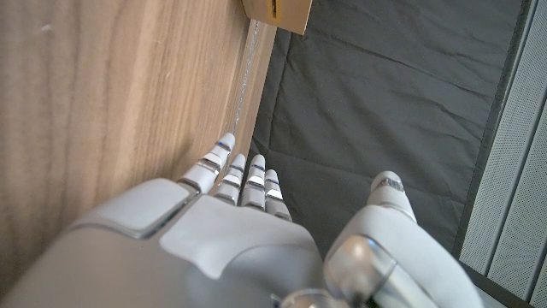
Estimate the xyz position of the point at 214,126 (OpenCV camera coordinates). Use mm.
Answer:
(-85, -44, 261)

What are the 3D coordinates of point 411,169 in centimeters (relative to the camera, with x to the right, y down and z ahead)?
(47.1, 2.9, 66.5)

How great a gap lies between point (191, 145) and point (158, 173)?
0.052 m

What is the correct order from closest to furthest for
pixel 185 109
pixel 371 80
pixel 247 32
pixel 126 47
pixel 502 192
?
pixel 126 47, pixel 185 109, pixel 247 32, pixel 371 80, pixel 502 192

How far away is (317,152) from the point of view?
645 millimetres

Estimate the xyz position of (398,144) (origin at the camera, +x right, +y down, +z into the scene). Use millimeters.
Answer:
(422, -53, 658)

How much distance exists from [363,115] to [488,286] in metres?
1.360

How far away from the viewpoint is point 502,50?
2.189 ft

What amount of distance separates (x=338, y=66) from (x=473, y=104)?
19.72 inches

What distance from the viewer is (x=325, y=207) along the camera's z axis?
0.659m

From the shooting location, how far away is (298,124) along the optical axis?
0.636 meters

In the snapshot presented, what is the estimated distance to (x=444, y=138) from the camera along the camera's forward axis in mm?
667

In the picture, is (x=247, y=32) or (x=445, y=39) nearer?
(x=247, y=32)

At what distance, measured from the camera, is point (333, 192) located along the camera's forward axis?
656 millimetres

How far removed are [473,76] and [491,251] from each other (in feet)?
3.643

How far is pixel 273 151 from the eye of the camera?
639 mm

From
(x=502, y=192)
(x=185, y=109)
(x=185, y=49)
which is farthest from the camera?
(x=502, y=192)

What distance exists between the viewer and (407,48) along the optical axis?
646mm

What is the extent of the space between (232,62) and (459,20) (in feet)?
2.796

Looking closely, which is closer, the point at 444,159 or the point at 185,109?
the point at 185,109

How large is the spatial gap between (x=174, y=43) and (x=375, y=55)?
69.2 cm

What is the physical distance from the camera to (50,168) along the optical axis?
8.1 cm

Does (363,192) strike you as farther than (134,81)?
Yes
